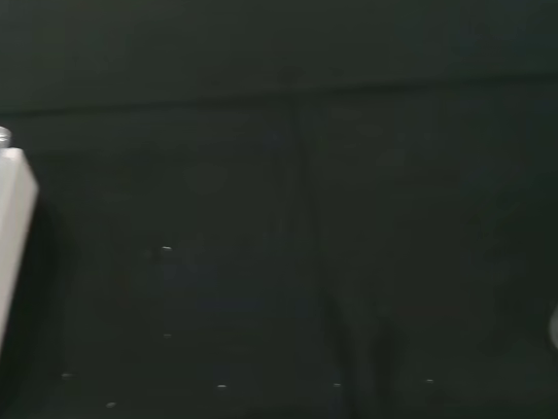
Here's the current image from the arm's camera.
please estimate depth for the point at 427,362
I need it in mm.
476 millimetres
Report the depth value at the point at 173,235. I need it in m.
0.560 metres
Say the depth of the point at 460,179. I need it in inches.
23.8 inches
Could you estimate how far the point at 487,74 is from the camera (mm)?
711 millimetres
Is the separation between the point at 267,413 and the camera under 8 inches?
nope
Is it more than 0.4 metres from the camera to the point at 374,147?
yep
